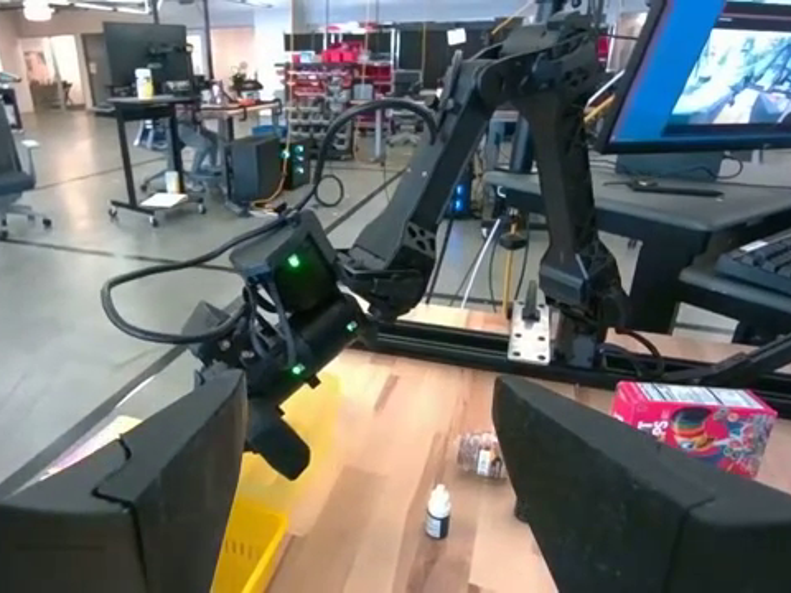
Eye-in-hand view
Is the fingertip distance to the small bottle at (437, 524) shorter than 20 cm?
No
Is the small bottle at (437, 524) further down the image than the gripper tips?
Yes
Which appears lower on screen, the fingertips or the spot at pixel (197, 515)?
The spot at pixel (197, 515)
